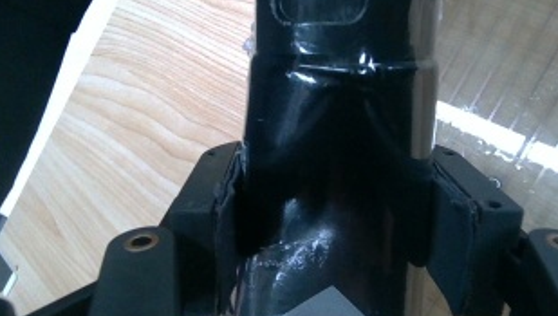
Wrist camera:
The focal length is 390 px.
1. What depth does the camera see the spot at pixel column 409, row 123 at? No need to be exact. Don't use digits.
Seventy-seven millimetres
2. what depth is the spot at pixel column 255, row 100 at
No need to be exact. Don't use digits.
Eighty-two millimetres
3. In this picture, how far from the camera is the spot at pixel column 351, row 183? No need to be exact. Don't use digits.
Seventy-seven millimetres
4. Q: distance between the spot at pixel column 409, row 251 and the spot at pixel column 329, row 44? No need to be exact. Don't use digits.
Forty-five millimetres
